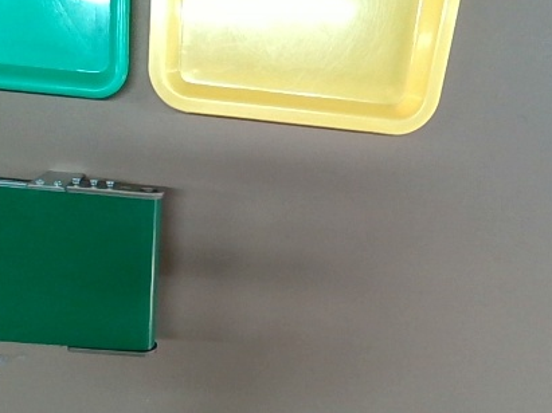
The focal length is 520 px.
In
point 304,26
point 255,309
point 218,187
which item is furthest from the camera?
point 255,309

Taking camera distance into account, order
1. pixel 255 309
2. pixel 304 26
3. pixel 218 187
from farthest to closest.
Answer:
1. pixel 255 309
2. pixel 218 187
3. pixel 304 26

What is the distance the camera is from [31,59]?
0.478 metres

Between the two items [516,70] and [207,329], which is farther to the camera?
[207,329]

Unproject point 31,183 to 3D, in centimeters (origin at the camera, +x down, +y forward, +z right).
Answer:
(-2.0, 45.0, -21.4)

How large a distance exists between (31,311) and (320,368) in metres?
0.311

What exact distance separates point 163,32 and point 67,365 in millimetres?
366

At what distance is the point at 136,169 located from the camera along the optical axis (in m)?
0.510

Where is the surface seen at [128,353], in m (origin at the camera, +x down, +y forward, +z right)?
(0.142, 0.489, -0.143)

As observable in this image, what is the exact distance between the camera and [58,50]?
1.567 feet

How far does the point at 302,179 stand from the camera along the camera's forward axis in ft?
1.720

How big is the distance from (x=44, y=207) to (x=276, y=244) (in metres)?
0.225

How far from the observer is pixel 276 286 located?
0.551 meters

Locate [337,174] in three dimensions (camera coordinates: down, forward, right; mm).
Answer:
(-31, 526, 61)

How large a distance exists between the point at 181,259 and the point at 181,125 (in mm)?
137

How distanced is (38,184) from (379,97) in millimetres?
323

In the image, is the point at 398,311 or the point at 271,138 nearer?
the point at 271,138

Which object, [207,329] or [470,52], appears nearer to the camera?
[470,52]

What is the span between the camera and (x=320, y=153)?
0.519 metres

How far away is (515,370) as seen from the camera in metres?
0.599

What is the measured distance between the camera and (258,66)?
19.49 inches

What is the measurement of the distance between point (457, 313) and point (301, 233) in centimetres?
20.0

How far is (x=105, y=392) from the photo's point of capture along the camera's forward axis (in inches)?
22.39
